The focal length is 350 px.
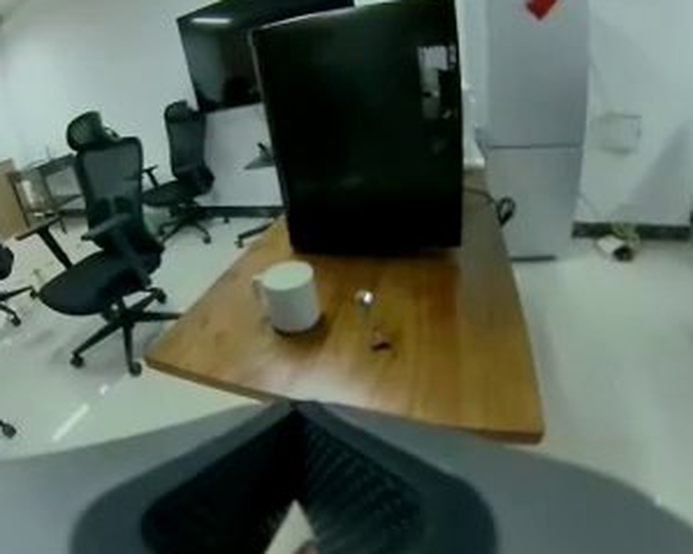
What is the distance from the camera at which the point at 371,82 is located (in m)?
0.559

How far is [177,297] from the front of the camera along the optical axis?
1.995m

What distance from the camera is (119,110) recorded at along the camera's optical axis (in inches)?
104.21

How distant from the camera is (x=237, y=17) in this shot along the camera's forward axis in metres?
1.776

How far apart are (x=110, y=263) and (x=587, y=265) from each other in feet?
8.441

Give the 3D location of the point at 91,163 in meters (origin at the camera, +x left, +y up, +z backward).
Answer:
(1.241, 0.544, -1.375)

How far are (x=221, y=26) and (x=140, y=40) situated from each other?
107.6cm

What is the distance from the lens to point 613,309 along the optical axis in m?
1.557

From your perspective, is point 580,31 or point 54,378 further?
point 54,378

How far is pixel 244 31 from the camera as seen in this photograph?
181.2cm

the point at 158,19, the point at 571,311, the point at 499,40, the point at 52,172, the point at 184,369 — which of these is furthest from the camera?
the point at 52,172

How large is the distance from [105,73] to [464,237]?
3.524 metres

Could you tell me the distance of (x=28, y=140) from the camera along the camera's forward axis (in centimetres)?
317.5

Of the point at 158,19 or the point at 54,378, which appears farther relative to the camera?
the point at 158,19

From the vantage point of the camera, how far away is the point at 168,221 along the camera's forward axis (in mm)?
2900

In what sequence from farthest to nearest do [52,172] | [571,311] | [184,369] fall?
[52,172]
[571,311]
[184,369]

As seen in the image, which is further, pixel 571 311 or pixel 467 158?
pixel 571 311

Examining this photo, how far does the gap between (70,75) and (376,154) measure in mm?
3919

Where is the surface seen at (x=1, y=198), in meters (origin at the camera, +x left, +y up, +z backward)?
(4.359, 0.915, -3.089)

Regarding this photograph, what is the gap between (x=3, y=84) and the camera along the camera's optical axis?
9.308 feet

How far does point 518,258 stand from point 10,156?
19.553 ft

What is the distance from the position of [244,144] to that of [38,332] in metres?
2.024

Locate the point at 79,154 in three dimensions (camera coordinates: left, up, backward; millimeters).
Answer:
(1316, 597, -1361)
